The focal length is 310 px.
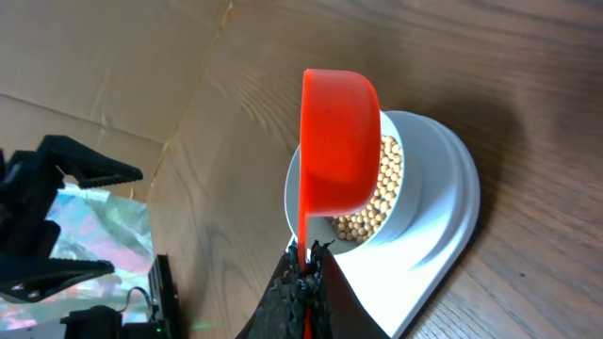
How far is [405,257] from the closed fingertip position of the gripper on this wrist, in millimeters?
154

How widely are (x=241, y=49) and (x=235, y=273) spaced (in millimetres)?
497

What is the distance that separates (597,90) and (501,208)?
94 mm

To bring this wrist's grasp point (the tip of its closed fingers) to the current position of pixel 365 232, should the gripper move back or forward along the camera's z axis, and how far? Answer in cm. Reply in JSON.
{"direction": "forward", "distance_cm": 15.2}

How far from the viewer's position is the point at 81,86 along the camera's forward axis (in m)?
0.792

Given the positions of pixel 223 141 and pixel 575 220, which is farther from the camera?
pixel 223 141

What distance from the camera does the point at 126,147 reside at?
0.909m

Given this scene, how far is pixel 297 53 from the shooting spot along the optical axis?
50.3 cm

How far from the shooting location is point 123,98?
84.6cm

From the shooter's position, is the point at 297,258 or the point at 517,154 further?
the point at 517,154

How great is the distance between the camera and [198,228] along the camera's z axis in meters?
0.607

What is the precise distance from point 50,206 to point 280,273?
0.308 m

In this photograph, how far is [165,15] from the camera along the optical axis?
2.636 feet

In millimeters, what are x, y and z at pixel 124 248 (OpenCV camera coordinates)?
(-602, 278, 1051)

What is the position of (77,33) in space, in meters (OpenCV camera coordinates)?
(-0.540, -0.329, 0.740)

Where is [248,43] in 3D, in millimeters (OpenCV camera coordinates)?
(-113, -277, 681)

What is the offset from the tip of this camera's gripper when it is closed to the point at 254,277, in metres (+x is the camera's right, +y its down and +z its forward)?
(-0.060, 0.116, 0.326)

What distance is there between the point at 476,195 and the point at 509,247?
0.131ft

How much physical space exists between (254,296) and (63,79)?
76.0cm

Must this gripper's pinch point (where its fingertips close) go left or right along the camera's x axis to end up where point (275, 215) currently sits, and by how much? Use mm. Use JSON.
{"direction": "left", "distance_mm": 32}

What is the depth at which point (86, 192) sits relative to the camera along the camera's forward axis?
92.2 centimetres

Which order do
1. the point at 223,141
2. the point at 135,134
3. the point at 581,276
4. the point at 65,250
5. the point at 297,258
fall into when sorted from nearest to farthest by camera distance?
the point at 297,258 < the point at 581,276 < the point at 223,141 < the point at 135,134 < the point at 65,250

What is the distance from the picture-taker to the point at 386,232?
0.199 m

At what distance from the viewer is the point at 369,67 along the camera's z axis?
36.1 centimetres

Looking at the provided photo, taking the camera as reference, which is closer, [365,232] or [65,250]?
[365,232]

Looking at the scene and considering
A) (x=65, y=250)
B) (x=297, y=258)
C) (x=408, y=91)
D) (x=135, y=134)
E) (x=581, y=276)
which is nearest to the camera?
(x=297, y=258)

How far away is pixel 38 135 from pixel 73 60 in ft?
0.735
